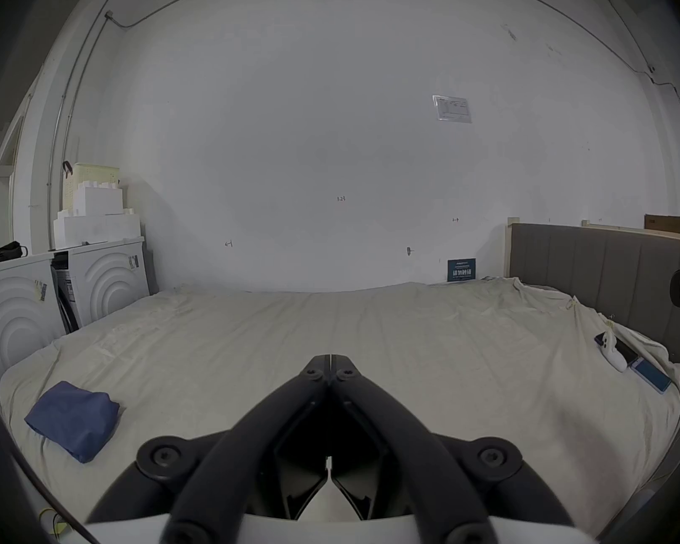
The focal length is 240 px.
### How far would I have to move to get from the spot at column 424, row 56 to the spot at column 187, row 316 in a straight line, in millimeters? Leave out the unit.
1813

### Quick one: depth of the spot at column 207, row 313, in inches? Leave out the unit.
33.9

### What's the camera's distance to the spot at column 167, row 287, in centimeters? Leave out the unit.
131.0

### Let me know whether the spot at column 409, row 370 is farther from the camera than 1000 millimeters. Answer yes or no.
no

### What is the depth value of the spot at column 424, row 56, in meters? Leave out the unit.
0.944

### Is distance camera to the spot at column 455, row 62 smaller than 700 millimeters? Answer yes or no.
no

